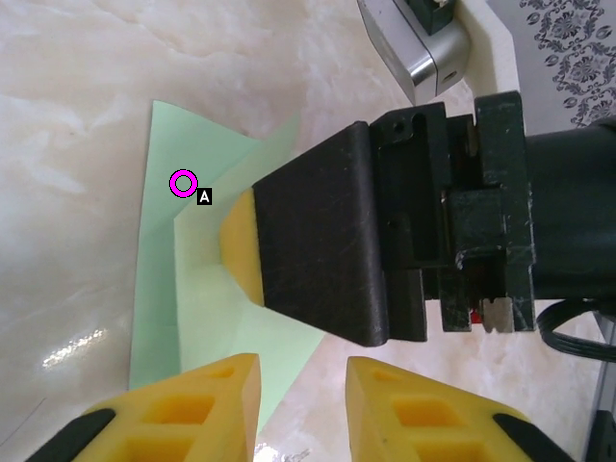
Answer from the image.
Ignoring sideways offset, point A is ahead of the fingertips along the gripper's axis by 9cm.
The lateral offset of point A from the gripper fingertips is 5cm to the left.
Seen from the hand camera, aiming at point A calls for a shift up.
